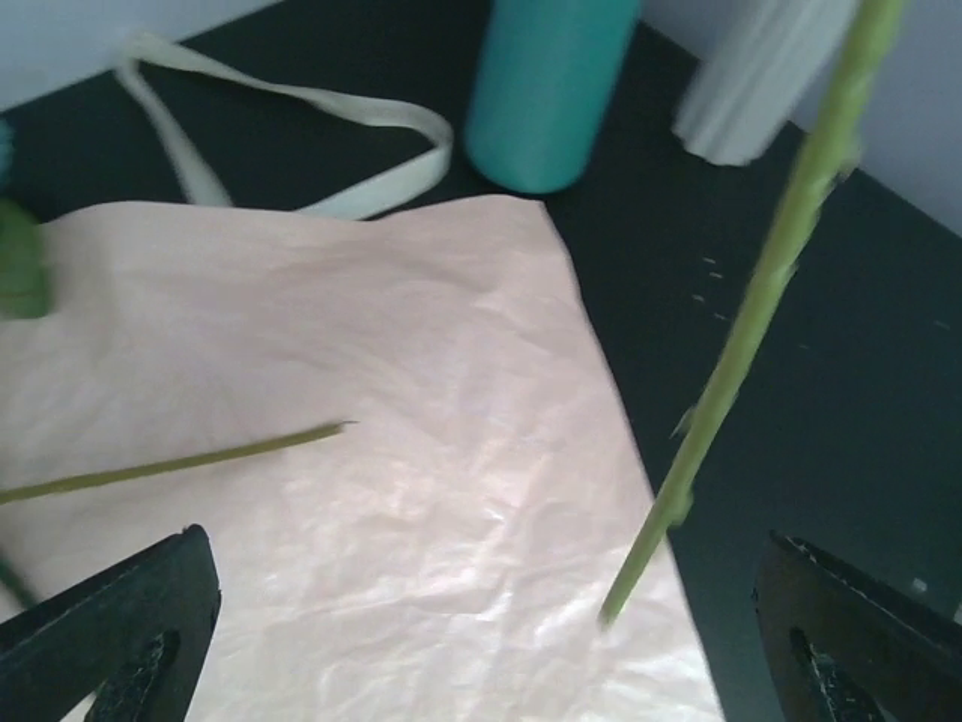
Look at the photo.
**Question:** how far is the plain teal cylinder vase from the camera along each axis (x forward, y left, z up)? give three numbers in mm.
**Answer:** (360, -43, 192)

